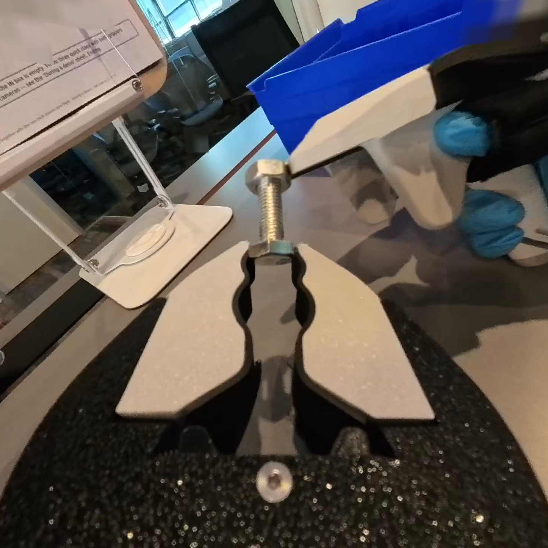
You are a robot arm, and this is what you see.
Question: Could you figure out which of the spot at pixel (453,288) and the spot at pixel (5,283) is farther away?
Answer: I'd go with the spot at pixel (5,283).

Question: Could you figure out which of the spot at pixel (543,448) and the spot at pixel (349,406) is farther away?
Answer: I'd go with the spot at pixel (543,448).

Question: Could you figure out which of the spot at pixel (504,66) and the spot at pixel (514,173) is farther away?
Answer: I'd go with the spot at pixel (514,173).

Question: What's the depth of the spot at pixel (196,0) in this frame?
Answer: The camera is 4428mm from the spot at pixel (196,0).

